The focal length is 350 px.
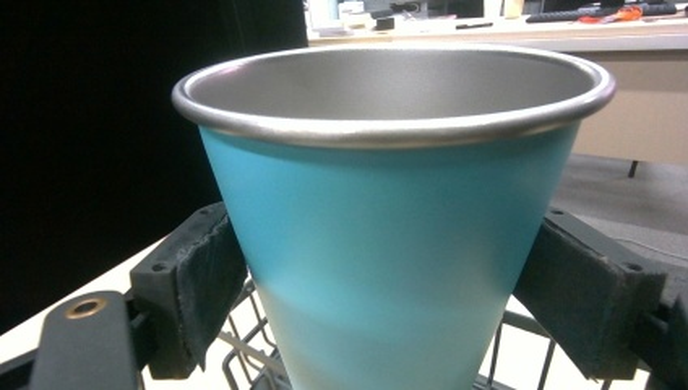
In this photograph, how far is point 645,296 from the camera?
0.062 m

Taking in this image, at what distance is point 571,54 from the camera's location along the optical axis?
1.154 metres

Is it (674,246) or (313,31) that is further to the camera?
(313,31)

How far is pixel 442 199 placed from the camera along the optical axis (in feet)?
0.159

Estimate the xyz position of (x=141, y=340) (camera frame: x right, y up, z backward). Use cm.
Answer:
(-3.7, -2.6, -6.3)

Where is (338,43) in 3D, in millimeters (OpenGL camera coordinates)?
(-22, 665, -1544)

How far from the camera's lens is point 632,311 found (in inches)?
2.50

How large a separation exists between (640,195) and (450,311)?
1987mm

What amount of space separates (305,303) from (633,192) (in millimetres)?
2012

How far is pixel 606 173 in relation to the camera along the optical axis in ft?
5.759

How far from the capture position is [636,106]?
1.152 meters

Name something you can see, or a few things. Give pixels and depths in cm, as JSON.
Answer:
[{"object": "blue cup", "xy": [390, 244], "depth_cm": 5.3}]

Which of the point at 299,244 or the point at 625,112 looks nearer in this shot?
the point at 299,244

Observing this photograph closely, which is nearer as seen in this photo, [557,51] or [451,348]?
[451,348]

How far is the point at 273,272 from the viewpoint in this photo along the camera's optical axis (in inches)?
2.63

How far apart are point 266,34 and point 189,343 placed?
1.285 m

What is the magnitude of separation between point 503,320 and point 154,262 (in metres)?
0.196

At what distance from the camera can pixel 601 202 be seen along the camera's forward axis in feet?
5.072
